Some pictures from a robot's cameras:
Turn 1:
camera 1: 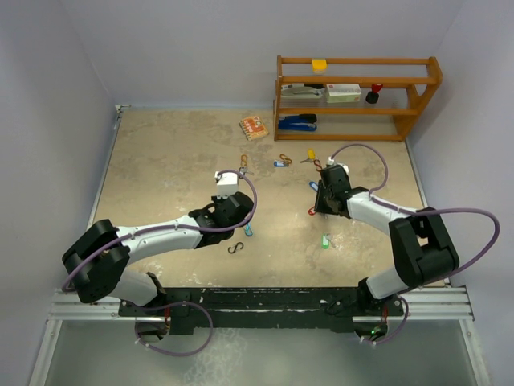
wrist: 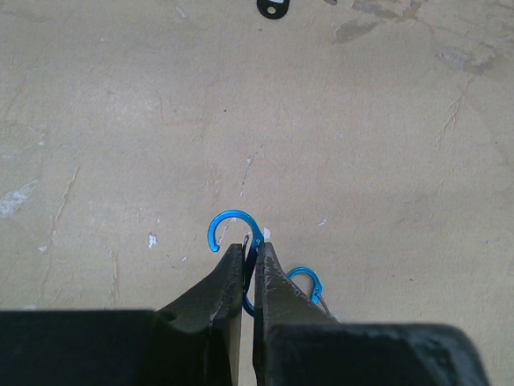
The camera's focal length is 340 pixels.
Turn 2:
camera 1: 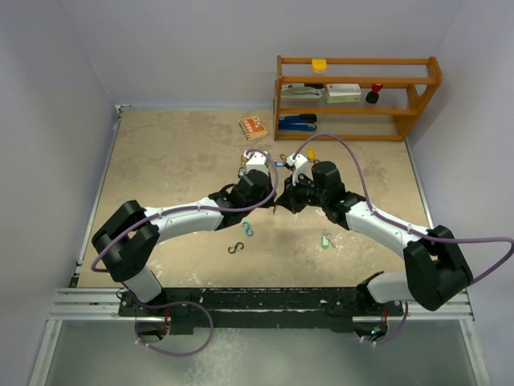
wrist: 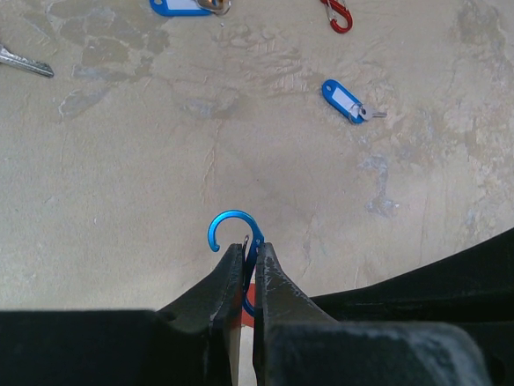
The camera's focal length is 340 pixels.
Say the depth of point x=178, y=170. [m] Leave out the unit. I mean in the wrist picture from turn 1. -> 0.22
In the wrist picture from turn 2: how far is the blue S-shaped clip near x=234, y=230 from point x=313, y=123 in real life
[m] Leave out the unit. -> 0.11
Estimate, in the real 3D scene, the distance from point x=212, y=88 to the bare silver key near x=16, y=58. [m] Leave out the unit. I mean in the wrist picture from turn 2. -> 0.12
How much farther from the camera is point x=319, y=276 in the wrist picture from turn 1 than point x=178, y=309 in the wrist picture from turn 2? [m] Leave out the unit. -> 0.14
